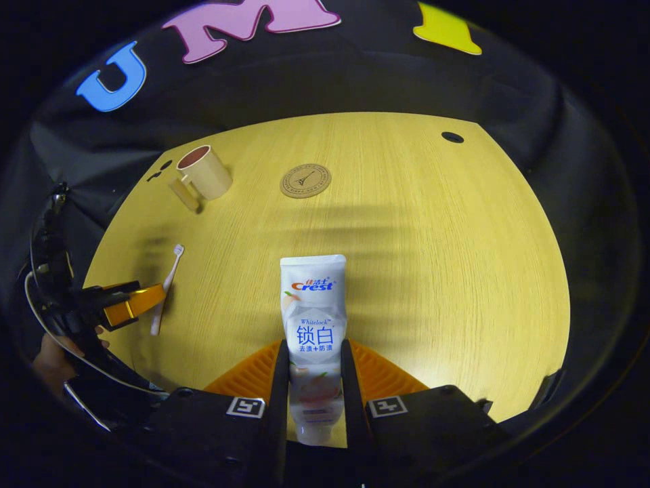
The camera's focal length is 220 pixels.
depth offset the point at (240, 133) relative to the cup near (205, 171) = 21.6cm.
depth offset the point at (413, 186) relative to the toothpaste near (313, 325) = 20.8cm.
depth offset the point at (259, 219) relative to the point at (442, 382) = 17.0cm.
